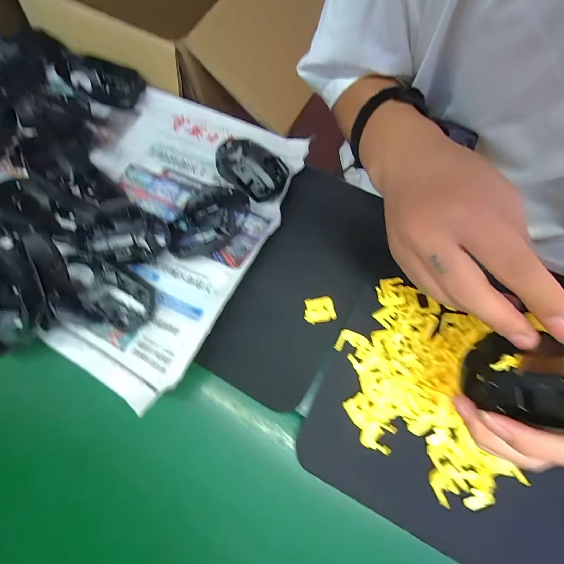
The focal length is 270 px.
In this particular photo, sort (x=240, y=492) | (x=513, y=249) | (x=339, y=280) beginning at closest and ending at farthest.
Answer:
(x=513, y=249)
(x=339, y=280)
(x=240, y=492)

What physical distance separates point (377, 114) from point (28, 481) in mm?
563

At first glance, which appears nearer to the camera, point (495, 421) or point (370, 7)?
point (495, 421)

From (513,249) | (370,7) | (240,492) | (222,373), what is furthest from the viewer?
(240,492)

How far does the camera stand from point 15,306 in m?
0.320

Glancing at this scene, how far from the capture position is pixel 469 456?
0.264 m

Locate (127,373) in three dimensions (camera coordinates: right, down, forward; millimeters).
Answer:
(-169, 100, 291)

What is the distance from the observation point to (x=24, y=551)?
0.960ft

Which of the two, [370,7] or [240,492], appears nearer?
[370,7]

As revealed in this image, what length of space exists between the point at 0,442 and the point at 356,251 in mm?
512

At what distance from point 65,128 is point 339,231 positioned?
1.317ft

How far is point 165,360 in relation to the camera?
0.281 m

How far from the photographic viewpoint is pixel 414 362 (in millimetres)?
283

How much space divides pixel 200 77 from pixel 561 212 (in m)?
0.490

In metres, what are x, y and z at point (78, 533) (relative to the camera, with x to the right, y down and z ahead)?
(-0.241, 0.298, 0.316)

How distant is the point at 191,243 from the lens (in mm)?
340

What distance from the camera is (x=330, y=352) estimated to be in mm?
322

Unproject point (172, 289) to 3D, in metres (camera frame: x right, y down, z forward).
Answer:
(-0.135, 0.009, 0.328)

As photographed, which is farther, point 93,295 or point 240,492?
point 240,492

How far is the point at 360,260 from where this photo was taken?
35.1 centimetres

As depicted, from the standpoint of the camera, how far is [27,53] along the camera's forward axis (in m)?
0.395

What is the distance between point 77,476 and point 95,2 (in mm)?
635

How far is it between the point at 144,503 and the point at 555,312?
48.9 cm
